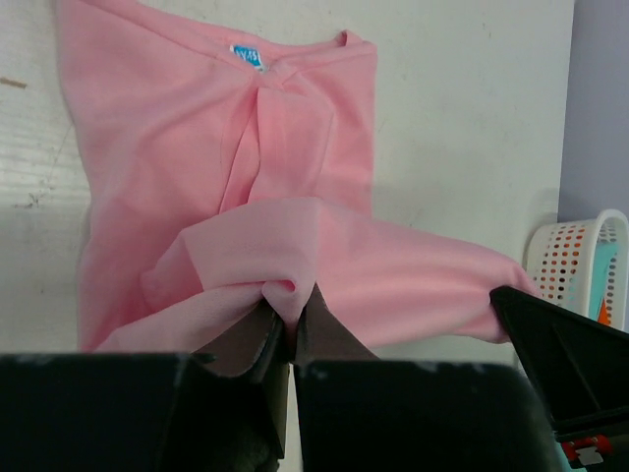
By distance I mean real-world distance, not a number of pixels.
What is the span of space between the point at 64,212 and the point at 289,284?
0.488ft

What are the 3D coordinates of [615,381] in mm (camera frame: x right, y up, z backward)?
(155, -72, -195)

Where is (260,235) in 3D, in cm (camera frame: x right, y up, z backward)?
(-1.8, 0.2, -13.7)

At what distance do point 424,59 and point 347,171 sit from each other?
161 mm

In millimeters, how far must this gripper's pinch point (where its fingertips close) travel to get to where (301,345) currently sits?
66

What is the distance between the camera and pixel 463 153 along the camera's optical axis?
438 millimetres

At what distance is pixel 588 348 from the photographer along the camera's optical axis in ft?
0.673

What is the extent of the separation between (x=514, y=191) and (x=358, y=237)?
43.0cm

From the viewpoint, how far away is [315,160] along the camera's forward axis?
0.273 m

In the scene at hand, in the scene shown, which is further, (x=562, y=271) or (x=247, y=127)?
(x=562, y=271)

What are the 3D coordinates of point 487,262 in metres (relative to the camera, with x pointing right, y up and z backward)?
(0.107, -0.013, -0.235)

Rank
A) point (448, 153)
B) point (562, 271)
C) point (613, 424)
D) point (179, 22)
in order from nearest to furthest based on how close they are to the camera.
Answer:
point (613, 424)
point (179, 22)
point (448, 153)
point (562, 271)

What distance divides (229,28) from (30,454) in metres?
0.271

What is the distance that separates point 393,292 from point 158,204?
0.141 metres

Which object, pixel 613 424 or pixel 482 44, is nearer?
pixel 613 424

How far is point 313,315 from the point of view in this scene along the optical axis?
102 millimetres

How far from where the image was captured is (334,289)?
174 millimetres

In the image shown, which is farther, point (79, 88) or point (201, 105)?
point (201, 105)

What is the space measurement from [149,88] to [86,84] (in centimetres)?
3.1

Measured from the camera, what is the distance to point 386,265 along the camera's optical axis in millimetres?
197

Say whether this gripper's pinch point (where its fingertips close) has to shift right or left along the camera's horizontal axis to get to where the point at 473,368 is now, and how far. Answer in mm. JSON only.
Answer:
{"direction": "right", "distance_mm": 19}

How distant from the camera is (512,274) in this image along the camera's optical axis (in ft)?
0.789

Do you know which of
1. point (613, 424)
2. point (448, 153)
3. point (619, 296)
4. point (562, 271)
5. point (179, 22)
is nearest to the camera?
point (613, 424)

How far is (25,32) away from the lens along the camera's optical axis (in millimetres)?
184

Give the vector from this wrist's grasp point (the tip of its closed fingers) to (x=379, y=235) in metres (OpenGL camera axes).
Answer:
(0.039, 0.020, -0.046)

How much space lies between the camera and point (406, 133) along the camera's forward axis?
1.219 feet

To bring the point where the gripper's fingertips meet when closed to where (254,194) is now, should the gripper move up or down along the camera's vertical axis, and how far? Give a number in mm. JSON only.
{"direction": "up", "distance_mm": 47}
